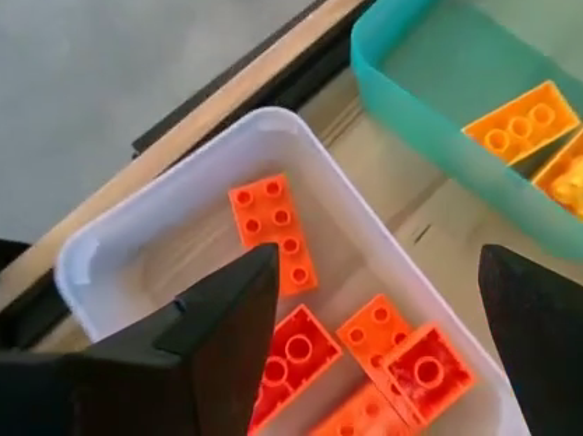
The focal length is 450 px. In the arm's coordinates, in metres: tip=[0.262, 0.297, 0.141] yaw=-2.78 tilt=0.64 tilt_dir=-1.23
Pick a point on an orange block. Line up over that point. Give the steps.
Orange block: at (375, 330)
Spot straight below the gripper: (360, 299)
Offset right in the picture ≈ 0.007 m
Offset up in the picture ≈ -0.016 m
Picture right, in the arm's axes = (cos(yaw), sin(yaw)) = (cos(-2.78), sin(-2.78)) = (-0.935, -0.354)
Picture up, in the arm's axes = (-sin(yaw), cos(yaw)) = (0.354, -0.935)
Move = offset right * picture right + offset up * picture up = 0.007 * (-0.935, -0.354) + (-0.016) * (0.354, -0.935) = (-0.012, 0.012) m
Goal = tip + move = (0.262, 0.297) + (-0.012, 0.012) = (0.250, 0.309) m
Length of the move = sqrt((-0.012)^2 + 0.012^2) = 0.017 m
Lined up to begin with (within 0.02 m)? 0.017 < 0.02, so yes
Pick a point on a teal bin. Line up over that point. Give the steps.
Teal bin: at (499, 17)
Spot straight below the gripper: (360, 299)
Offset right in the picture ≈ 0.096 m
Offset up in the picture ≈ 0.183 m
Picture right, in the arm's axes = (cos(yaw), sin(yaw)) = (cos(-2.78), sin(-2.78)) = (-0.935, -0.354)
Picture up, in the arm's axes = (-sin(yaw), cos(yaw)) = (0.354, -0.935)
Move = offset right * picture right + offset up * picture up = 0.096 * (-0.935, -0.354) + 0.183 * (0.354, -0.935) = (-0.025, -0.205) m
Goal = tip + move = (0.262, 0.297) + (-0.025, -0.205) = (0.237, 0.092) m
Length of the move = sqrt((-0.025)^2 + (-0.205)^2) = 0.207 m
Lined up to begin with (within 0.02 m)? 0.207 >= 0.02, so no
